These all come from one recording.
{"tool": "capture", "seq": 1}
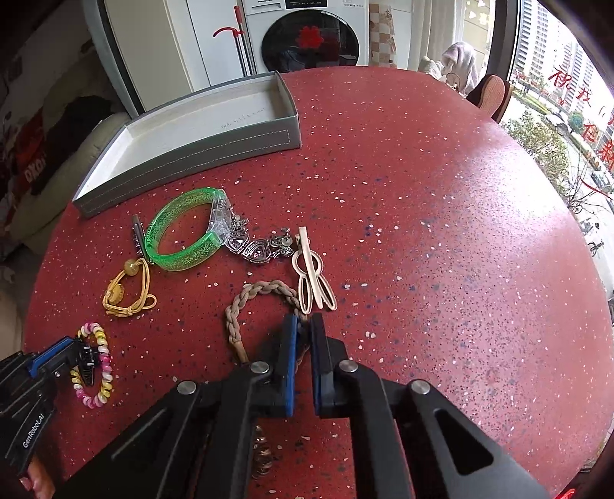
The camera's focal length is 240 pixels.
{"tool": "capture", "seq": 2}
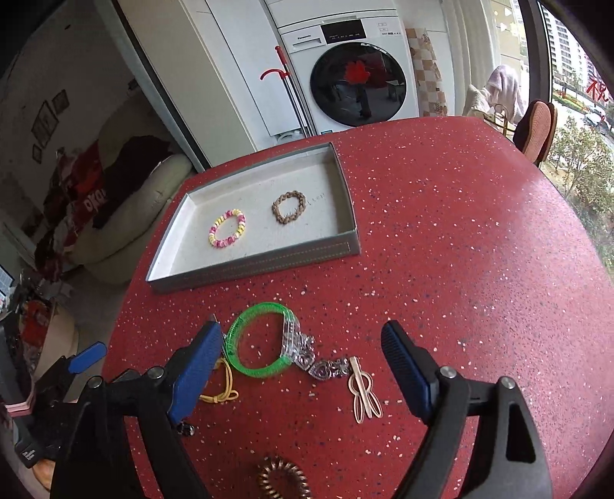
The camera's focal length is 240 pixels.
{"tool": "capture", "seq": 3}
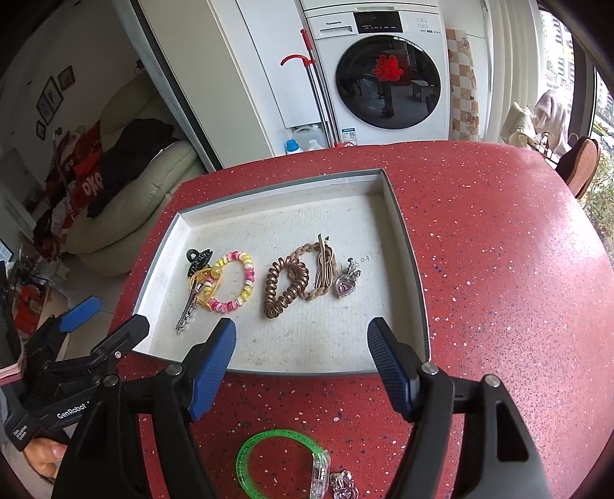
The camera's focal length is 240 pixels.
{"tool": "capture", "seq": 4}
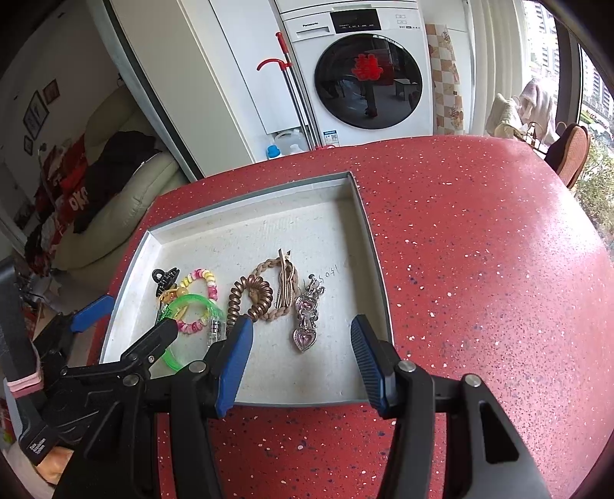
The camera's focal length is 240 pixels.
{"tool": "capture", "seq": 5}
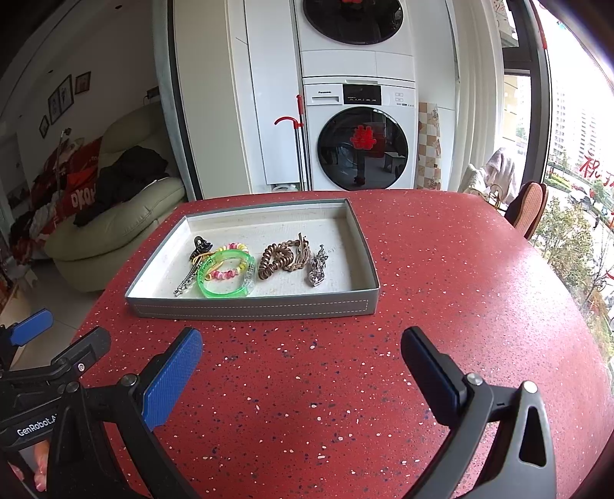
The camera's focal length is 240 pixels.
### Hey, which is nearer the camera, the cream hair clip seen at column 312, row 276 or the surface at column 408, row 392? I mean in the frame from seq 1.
surface at column 408, row 392

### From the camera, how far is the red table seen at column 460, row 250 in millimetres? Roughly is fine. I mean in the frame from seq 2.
201

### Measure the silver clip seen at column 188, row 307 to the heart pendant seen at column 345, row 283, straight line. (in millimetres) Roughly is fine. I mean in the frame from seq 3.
168

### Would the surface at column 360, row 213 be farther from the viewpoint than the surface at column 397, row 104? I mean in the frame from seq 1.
no

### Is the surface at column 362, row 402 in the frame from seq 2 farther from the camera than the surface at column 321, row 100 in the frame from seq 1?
no

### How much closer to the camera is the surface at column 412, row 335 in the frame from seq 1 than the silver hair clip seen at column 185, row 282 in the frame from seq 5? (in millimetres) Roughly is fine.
163

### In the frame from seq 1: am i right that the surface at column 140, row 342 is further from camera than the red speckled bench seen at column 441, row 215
no

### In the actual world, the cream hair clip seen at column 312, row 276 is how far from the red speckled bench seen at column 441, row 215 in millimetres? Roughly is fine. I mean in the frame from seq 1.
113

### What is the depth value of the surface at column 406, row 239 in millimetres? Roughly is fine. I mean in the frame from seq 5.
326

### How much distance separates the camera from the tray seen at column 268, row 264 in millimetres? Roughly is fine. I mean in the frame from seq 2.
239

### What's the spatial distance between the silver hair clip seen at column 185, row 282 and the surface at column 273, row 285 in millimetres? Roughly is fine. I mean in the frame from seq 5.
119

